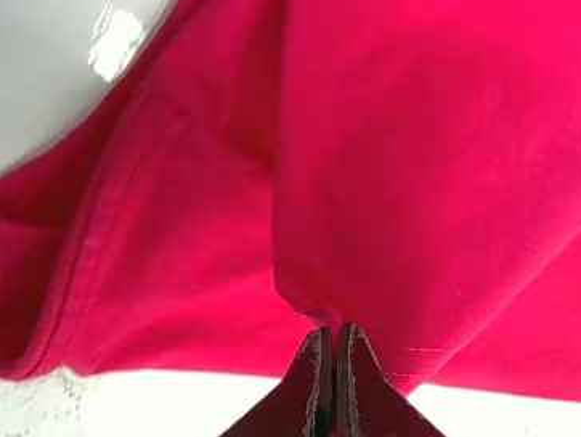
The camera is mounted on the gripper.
farther one between pixel column 276, row 126 and pixel column 199, row 428 ... pixel column 199, row 428
viewer distance to pixel column 424, row 153 (millimetres) ... 202
pixel column 284, row 405 camera depth (millimetres) ... 92
distance from camera to pixel column 150, row 352 (millimetres) ... 205
est. distance pixel column 276, row 126 to pixel column 58, row 228 (millimetres) ... 69
pixel column 193, row 21 camera distance (millimetres) ... 171
